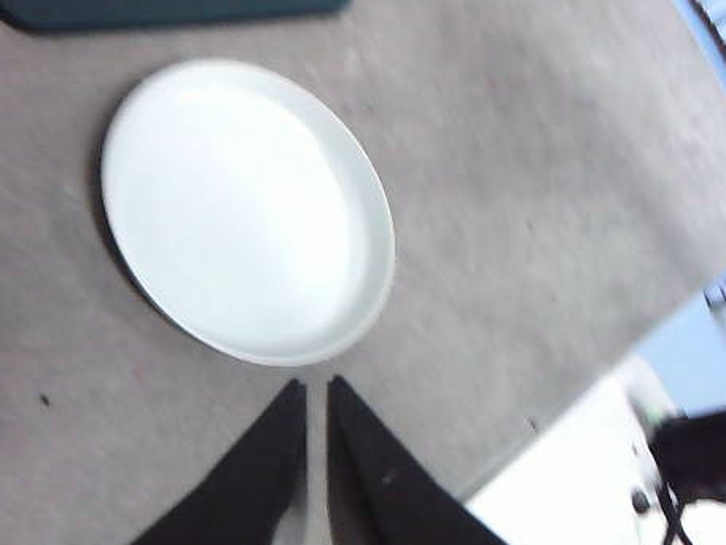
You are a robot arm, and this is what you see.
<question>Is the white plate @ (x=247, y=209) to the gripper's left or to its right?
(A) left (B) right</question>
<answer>A</answer>
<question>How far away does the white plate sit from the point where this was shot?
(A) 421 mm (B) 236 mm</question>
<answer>A</answer>
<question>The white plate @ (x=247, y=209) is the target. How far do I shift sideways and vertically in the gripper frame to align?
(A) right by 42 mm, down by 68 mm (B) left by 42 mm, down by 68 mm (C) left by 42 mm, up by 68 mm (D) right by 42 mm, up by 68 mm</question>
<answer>B</answer>
